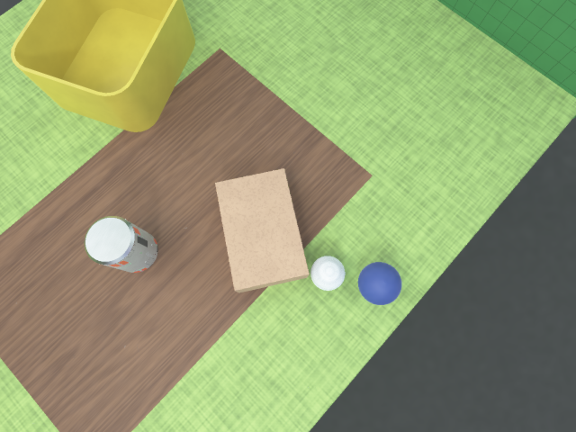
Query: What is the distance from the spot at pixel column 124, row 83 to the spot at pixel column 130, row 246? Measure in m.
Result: 0.374 metres
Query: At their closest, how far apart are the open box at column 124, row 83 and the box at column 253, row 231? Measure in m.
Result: 0.196 metres
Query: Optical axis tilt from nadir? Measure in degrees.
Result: 15°
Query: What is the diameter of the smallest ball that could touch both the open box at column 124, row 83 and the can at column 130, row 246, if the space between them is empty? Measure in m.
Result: 0.198 metres
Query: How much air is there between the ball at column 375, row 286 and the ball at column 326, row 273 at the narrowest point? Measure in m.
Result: 0.022 metres
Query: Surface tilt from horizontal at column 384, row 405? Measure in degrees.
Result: 0°
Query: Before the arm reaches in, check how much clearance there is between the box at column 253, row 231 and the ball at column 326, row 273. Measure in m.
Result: 0.005 metres
